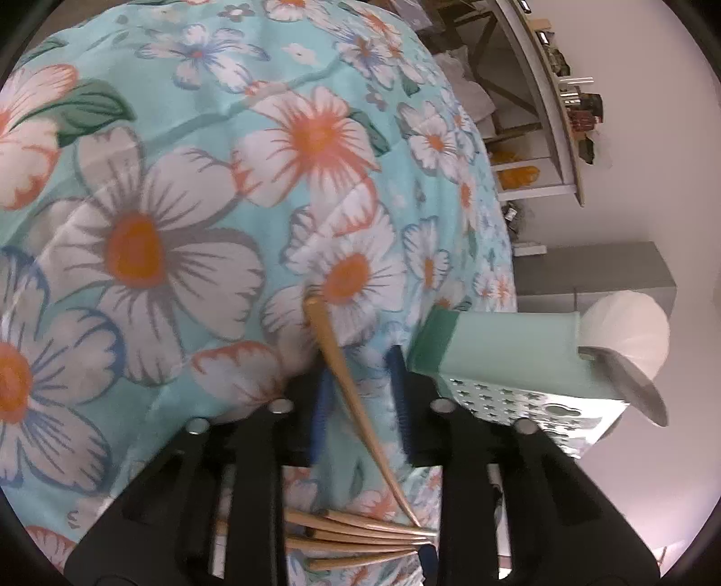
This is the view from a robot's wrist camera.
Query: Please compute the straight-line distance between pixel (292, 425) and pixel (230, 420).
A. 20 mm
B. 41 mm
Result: A.
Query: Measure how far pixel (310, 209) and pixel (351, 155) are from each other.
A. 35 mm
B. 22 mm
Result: A.
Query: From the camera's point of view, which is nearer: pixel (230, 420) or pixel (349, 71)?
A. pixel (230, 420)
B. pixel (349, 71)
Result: A.
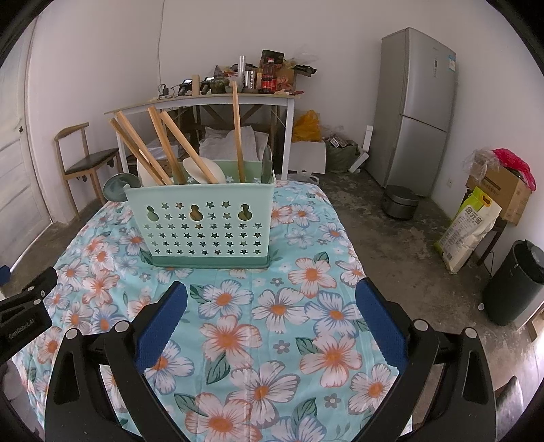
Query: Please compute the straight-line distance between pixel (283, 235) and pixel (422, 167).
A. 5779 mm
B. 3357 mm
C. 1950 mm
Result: C.
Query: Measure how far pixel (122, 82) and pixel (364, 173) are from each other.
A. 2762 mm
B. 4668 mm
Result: A.
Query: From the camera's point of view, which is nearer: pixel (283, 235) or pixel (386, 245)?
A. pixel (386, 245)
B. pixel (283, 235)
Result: B.
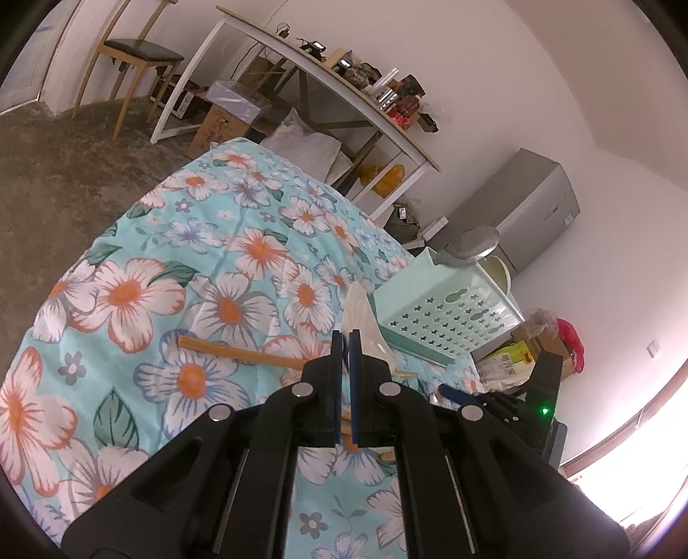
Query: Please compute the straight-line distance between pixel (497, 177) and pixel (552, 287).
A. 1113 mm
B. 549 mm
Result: A.
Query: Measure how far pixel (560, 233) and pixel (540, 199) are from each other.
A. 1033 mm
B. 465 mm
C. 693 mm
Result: B.
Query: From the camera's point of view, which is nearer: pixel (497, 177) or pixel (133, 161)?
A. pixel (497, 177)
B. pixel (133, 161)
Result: B.
